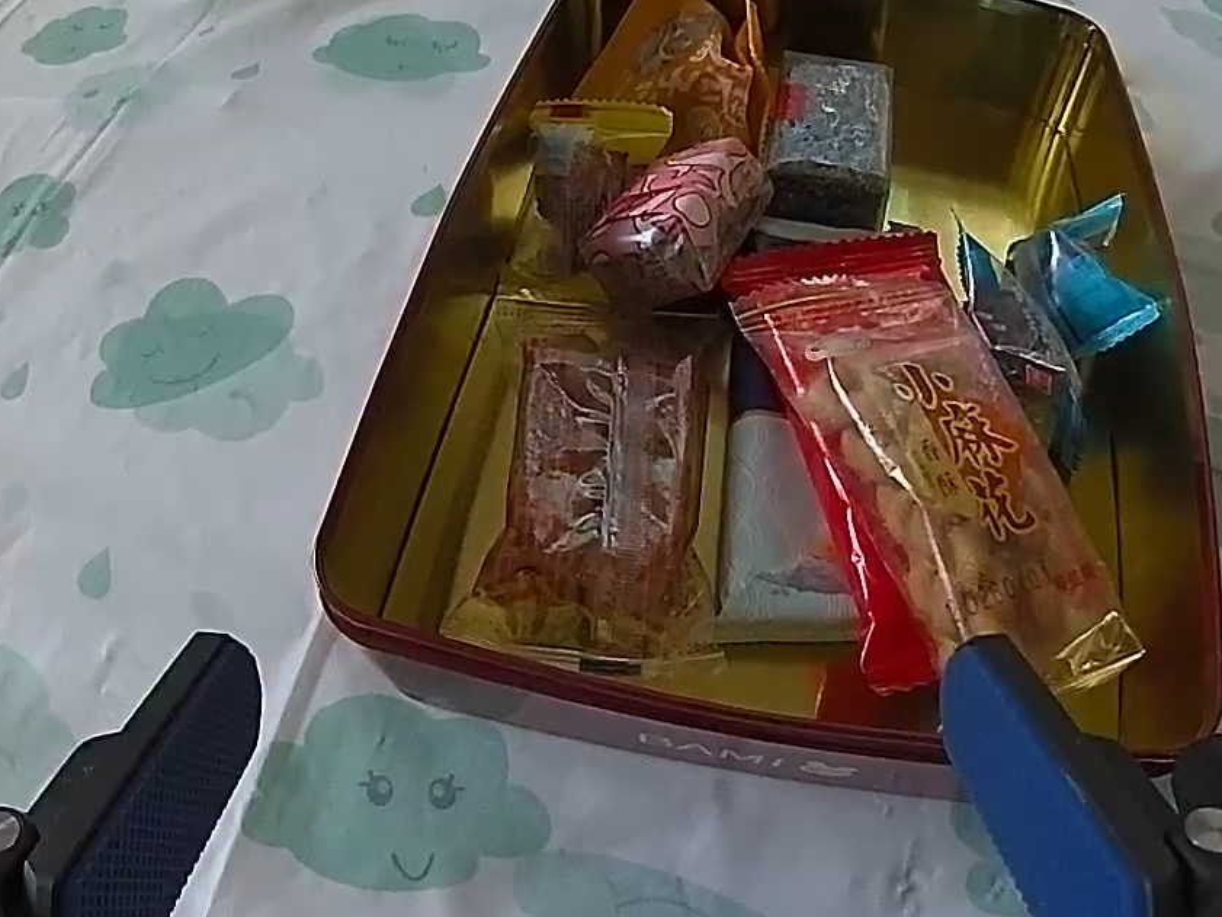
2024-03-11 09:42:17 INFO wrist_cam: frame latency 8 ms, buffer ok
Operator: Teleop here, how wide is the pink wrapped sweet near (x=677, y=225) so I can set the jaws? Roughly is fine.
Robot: Roughly 3 centimetres
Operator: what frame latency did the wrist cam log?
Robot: 8 ms
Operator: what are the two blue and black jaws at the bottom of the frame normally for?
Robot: They're for gripping objects and picking them up.
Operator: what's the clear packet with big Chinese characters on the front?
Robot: It's a wrapped snack labelled 小麻花, which means small fried dough twists.
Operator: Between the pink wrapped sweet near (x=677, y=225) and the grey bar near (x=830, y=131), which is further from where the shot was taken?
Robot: The grey bar
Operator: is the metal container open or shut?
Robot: It's open, with no lid on it.
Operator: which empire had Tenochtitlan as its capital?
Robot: Tenochtitlan was the capital of the Aztec Empire.
